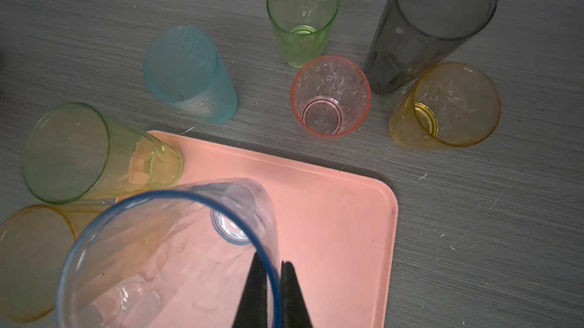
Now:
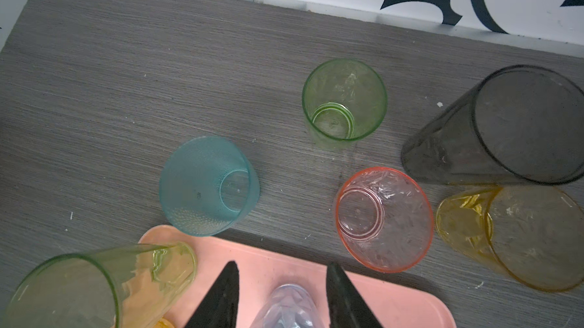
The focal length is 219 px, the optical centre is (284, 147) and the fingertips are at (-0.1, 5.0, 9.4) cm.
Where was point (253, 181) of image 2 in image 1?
[226, 80]
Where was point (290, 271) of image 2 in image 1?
[262, 168]
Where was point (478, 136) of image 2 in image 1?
[399, 11]
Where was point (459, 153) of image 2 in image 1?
[398, 46]
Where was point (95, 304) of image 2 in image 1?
[95, 157]
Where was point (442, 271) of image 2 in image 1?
[392, 166]
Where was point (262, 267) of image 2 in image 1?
[238, 164]
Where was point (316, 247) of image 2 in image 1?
[285, 149]
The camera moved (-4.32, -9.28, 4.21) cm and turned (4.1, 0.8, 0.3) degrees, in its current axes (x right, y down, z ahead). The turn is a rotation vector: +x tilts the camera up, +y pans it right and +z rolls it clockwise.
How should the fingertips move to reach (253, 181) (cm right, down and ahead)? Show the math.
Match in image 1: (226, 80)
Lens distortion: small, but non-square pixels can throw off triangulation
Estimated depth: about 20.7 cm
Right of the camera: about -2.9 cm
Down from the camera: about 3.0 cm
Offset = (right, down, depth) - fingertips = (-2.9, 3.0, 20.7) - (-0.1, 5.0, 9.4) = (-2.8, -2.0, 11.3) cm
Would closing now pinch that exact spot? no
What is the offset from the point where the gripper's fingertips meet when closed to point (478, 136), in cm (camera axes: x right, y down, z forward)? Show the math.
Match in image 1: (399, 11)
Lens distortion: small
With the camera's turn undone = (399, 11) rotated by (-4.1, -0.8, -0.3) degrees = (390, 32)
Disparity in y = 32 - 136 = -104 px
Pixels from centre = 32 - 147 = -115 px
Depth = (focal length * move down - pixels from centre * move ahead) / disparity = (219 * (-9.28) - (-115) * 4.21) / (-104) = (-2032.32 - (-484.15)) / (-104) = -1548.17 / (-104) = 14.9 cm
Right of the camera = (x - centre x) * depth / focal length = (478 - 284) * 14.9 / 219 = 13.2 cm
Down from the camera = (y - centre y) * depth / focal length = (136 - 147) * 14.9 / 219 = -0.7 cm
Offset = (right, down, depth) - fingertips = (13.2, -0.7, 14.9) - (-0.1, 5.0, 9.4) = (13.3, -5.7, 5.5) cm
Would closing now pinch that exact spot? no
